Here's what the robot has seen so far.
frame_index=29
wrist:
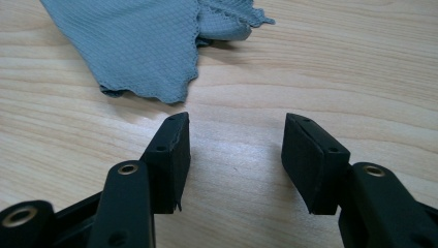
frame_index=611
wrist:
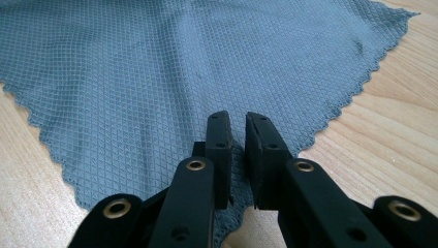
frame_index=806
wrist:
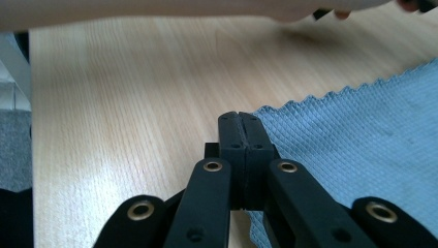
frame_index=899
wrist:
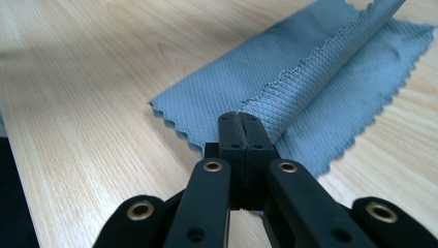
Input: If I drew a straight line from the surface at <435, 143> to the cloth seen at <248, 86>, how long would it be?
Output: About 5.0 in.
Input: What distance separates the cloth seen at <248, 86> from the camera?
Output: About 7.0 in.
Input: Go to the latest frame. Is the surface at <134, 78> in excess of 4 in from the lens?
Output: Yes.
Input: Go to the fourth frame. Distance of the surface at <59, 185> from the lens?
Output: About 5.3 in.
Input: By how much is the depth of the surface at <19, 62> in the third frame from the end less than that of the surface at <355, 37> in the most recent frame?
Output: 1.7 in.
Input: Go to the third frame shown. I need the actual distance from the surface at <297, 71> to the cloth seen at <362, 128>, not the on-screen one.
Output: About 2.5 in.
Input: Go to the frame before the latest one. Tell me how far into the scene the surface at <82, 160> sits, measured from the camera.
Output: About 4.8 in.
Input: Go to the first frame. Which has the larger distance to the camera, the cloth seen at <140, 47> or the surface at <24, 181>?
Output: The cloth seen at <140, 47>.
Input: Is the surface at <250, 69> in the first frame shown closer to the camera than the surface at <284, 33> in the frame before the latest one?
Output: Yes.
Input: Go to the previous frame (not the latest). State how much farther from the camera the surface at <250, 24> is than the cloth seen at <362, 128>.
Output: About 2.6 in.
